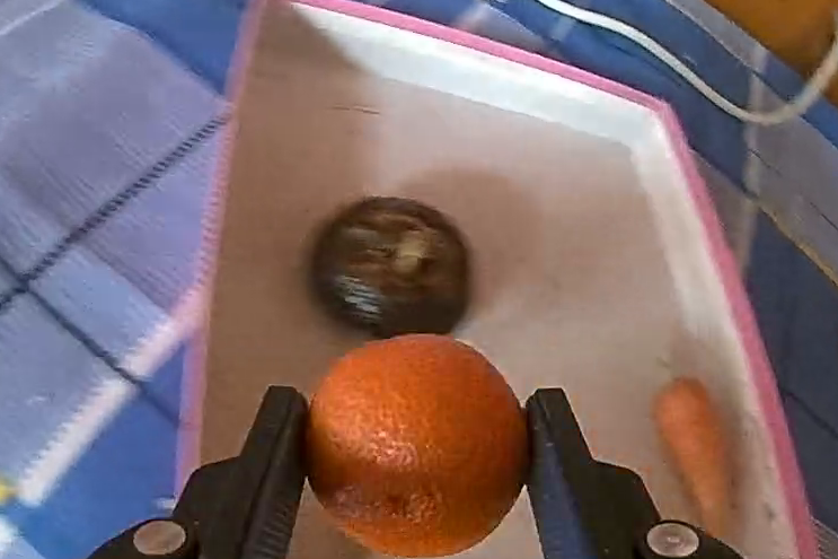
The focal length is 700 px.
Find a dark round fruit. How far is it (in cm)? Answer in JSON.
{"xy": [391, 264], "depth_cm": 18.9}
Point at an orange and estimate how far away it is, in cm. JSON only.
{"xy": [414, 443], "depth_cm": 9.5}
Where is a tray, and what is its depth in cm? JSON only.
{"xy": [687, 169], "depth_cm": 27.6}
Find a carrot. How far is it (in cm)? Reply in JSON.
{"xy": [693, 443], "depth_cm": 20.6}
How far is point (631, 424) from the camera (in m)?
0.216
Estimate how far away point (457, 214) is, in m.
0.244
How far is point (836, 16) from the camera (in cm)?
45.4
